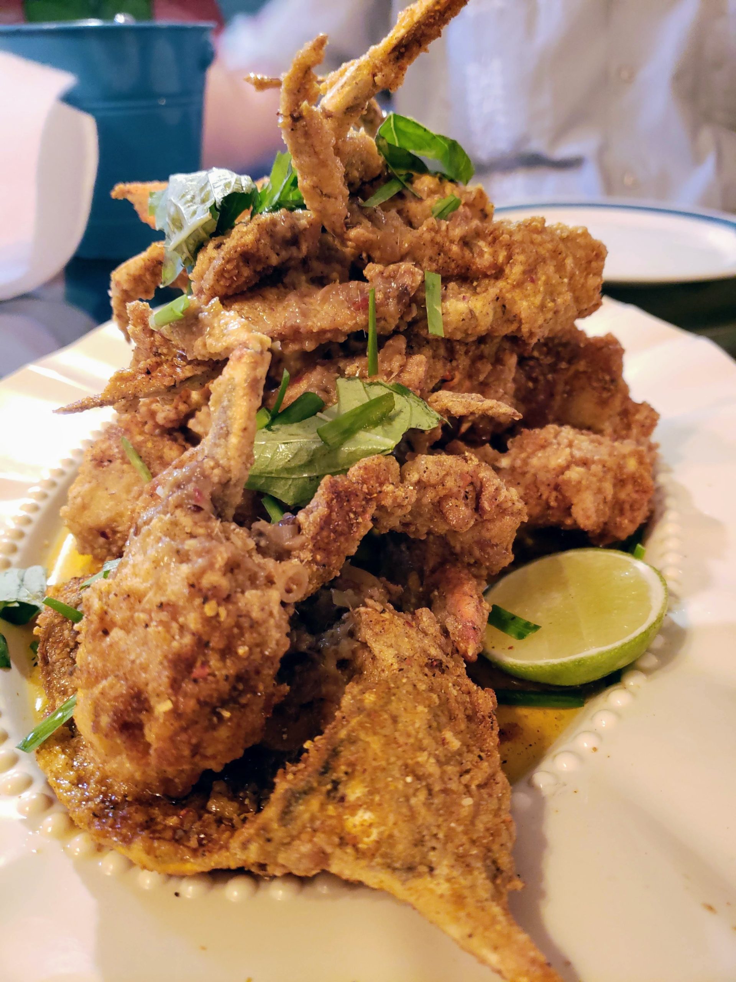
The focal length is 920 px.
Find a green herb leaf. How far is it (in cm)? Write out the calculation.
Pixel: (313, 458)
Edges: (246, 484), (423, 400)
Span in pixels = sqrt((423 - 246)^2 + (484 - 400)^2) = 196 px
True span ≈ 4.7 cm
Depth = focal length * true span / span in pixels = 920 * 4.7 / 196 = 22.1 cm
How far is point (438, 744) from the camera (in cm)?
18.7
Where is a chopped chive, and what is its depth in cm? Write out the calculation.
Pixel: (372, 335)
Edges: (371, 287), (372, 375)
Span in pixels = sqrt((372 - 371)^2 + (375 - 287)^2) = 88 px
True span ≈ 2.2 cm
Depth = focal length * true span / span in pixels = 920 * 2.2 / 88 = 23.0 cm
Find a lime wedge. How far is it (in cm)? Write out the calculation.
Pixel: (577, 616)
Edges: (485, 645), (665, 586)
Span in pixels = sqrt((665 - 485)^2 + (645 - 586)^2) = 189 px
True span ≈ 4.7 cm
Depth = focal length * true span / span in pixels = 920 * 4.7 / 189 = 22.9 cm
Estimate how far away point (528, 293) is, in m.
0.245
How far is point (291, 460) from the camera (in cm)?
21.9
